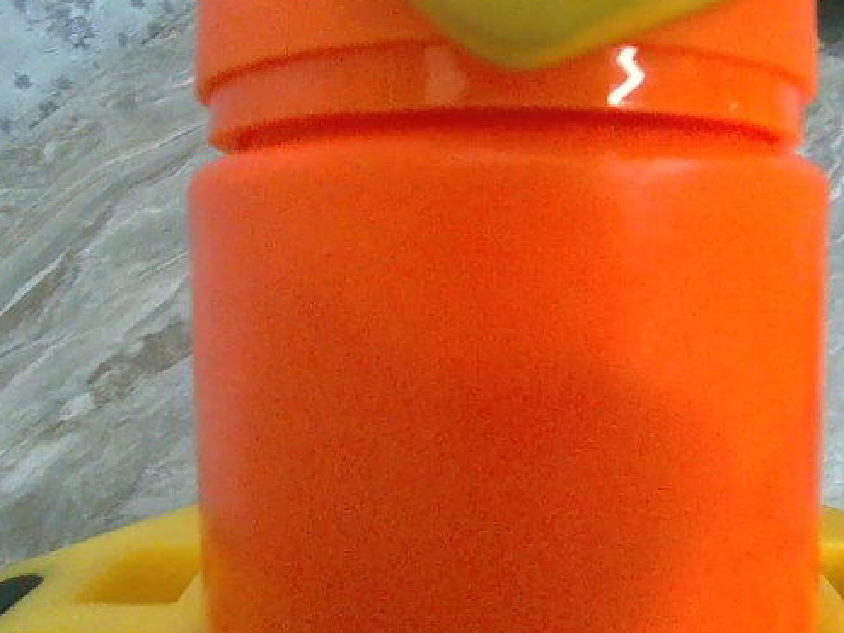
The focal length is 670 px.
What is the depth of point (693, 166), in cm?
4.8
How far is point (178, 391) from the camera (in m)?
0.348
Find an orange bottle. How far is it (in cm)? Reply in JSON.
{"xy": [512, 307], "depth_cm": 4.6}
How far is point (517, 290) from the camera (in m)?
0.046
